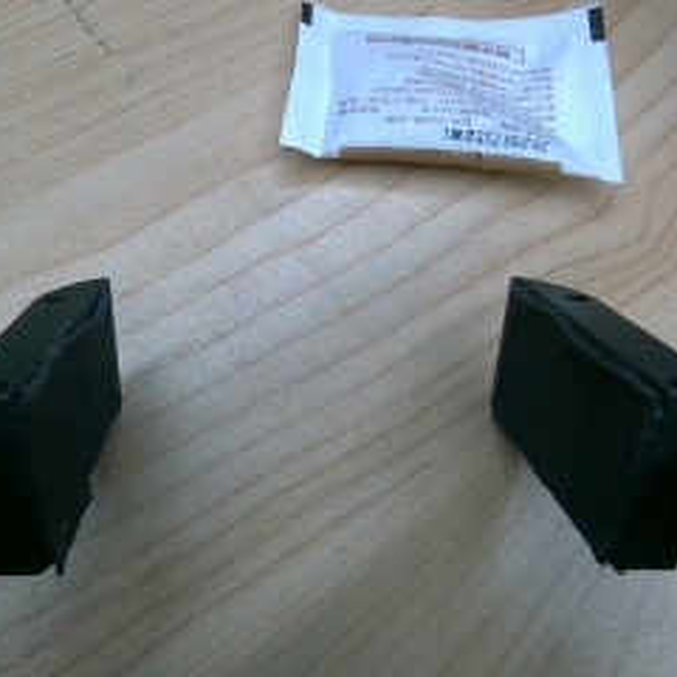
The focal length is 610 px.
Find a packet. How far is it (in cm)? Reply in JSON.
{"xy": [432, 91], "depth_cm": 12.5}
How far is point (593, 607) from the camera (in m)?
0.090
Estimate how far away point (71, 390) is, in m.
0.076
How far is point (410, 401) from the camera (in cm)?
10.4
